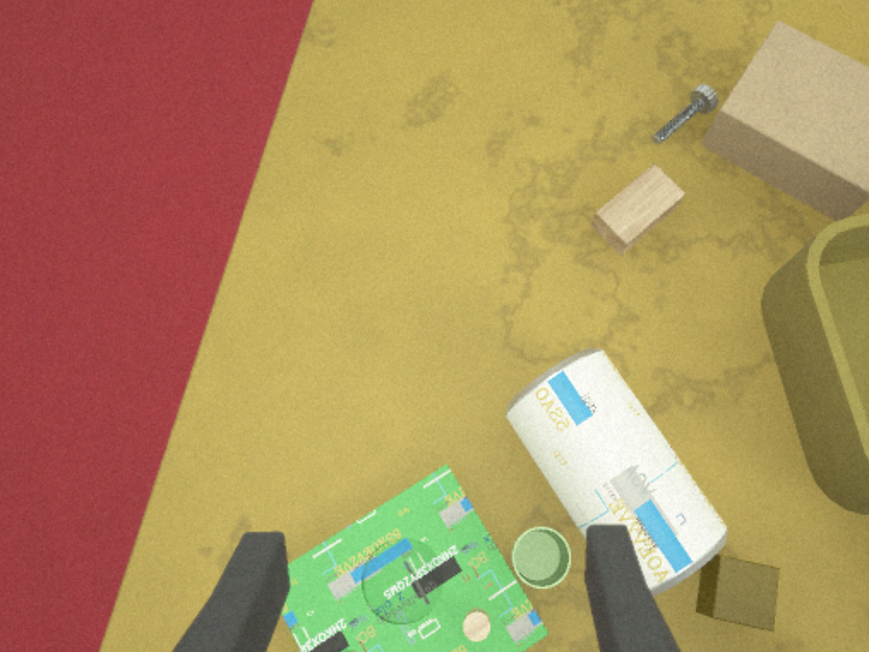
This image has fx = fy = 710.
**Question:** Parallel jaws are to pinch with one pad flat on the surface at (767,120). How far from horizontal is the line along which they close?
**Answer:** 90°

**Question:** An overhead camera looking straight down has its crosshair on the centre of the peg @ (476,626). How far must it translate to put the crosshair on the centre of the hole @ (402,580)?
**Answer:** 4.6cm

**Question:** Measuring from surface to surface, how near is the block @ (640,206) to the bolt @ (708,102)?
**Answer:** 2.1cm

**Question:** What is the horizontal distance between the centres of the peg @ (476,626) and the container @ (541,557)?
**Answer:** 4.7cm

